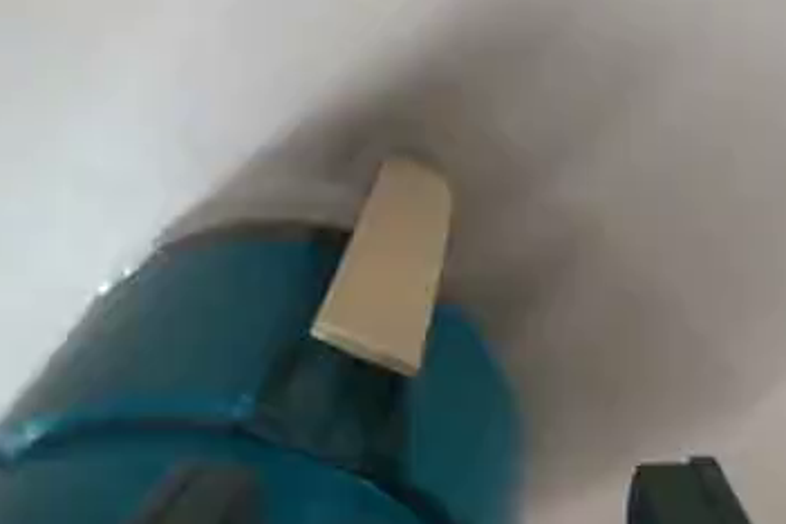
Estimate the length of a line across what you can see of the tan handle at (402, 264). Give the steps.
Real size ≈ 3.5 cm
Edge pixels: (349, 242), (440, 281)
Size in the image = √((440 - 349)² + (281 - 242)²) = 99 px
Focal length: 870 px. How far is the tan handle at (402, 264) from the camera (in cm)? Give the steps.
Distance = focal length · real size / size in the image = 870 · 3.5 / 99 = 30.8 cm
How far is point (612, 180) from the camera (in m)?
0.385
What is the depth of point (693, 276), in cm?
40.5
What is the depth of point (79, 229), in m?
0.401
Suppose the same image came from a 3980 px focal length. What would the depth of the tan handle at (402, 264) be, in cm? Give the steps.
Distance = focal length · real size / size in the image = 3980 · 3.5 / 99 = 140.7 cm
